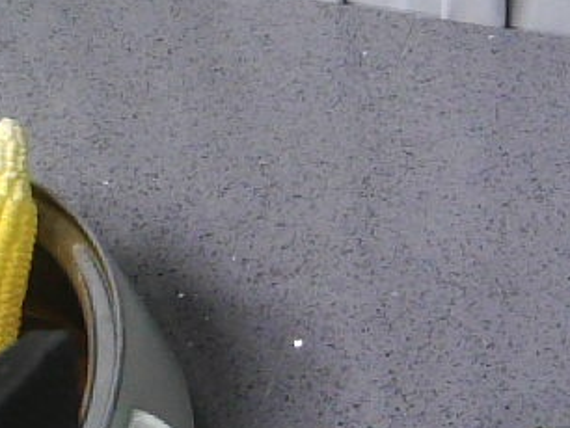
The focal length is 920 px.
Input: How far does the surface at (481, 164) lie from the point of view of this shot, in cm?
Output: It's about 58.5cm away.
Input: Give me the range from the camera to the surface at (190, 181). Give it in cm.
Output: The depth is 60.9cm.
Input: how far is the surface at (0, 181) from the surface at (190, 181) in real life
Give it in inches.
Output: About 8.5in, straight-line.
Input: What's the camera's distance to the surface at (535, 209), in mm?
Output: It's roughly 556mm from the lens.
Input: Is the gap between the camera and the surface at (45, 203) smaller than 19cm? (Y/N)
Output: N
